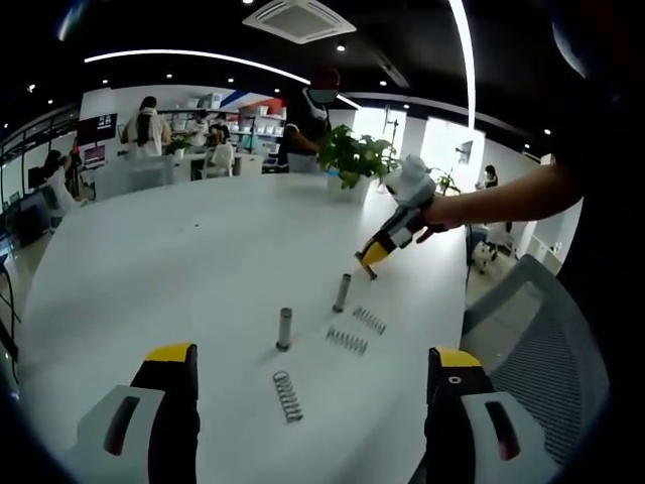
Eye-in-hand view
Q1. How far off is pixel (x=284, y=279) from whoever took this picture? Use a full sentence.
A1. Pixel (x=284, y=279) has a depth from the camera of 13.2 inches.

Q2. camera to pixel (x=329, y=306) distance pls
Use a full sentence.
A2. The camera sees pixel (x=329, y=306) at a depth of 11.7 inches.

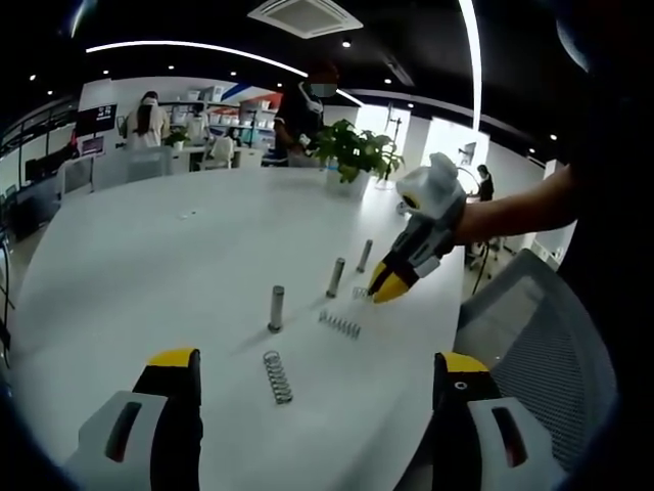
Q3. How far off is pixel (x=376, y=238) from whoever took this picture? Use a full sentence.
A3. Pixel (x=376, y=238) has a depth from the camera of 20.6 inches.

Q4. camera to pixel (x=359, y=340) distance pls
Use a full sentence.
A4. The camera sees pixel (x=359, y=340) at a depth of 9.2 inches.

